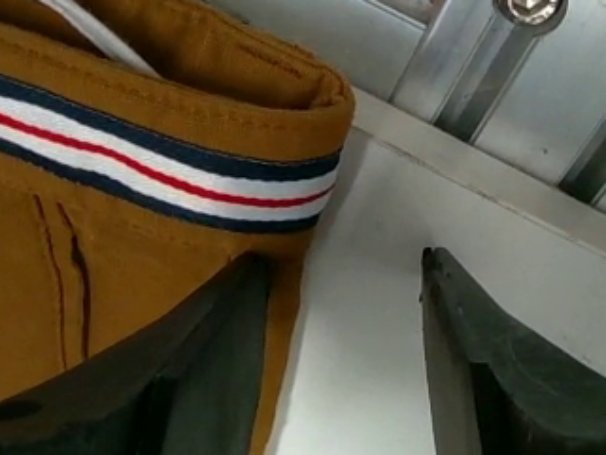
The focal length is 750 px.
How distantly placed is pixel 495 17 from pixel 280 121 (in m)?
0.045

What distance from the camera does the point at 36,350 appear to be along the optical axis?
18.1cm

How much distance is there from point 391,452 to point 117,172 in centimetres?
9.4

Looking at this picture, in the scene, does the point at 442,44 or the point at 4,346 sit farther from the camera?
the point at 4,346

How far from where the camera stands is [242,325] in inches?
4.76

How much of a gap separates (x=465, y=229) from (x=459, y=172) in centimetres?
1.2

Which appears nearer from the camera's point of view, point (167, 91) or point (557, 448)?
point (557, 448)

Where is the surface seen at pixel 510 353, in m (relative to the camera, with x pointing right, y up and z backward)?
(0.025, -0.015, -0.090)

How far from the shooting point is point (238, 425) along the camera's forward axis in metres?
0.120

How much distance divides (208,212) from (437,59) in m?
0.053

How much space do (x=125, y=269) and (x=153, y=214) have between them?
20 mm

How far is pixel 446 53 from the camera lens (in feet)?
0.463

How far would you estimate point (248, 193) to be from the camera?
0.458 feet

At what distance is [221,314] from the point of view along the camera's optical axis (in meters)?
0.110

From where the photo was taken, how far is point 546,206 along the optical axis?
14.4 cm

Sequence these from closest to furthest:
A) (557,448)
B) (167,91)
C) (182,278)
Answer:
(557,448)
(167,91)
(182,278)

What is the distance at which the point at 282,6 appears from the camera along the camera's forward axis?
14.4cm

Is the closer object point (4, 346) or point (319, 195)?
point (319, 195)

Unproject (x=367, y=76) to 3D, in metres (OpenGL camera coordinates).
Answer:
(0.013, 0.030, -0.148)

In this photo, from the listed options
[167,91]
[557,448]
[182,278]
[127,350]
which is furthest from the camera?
[182,278]

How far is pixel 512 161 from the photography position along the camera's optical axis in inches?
5.88

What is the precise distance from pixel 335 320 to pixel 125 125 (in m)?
0.062

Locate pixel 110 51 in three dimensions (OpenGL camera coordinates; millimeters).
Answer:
(-35, 33, -139)
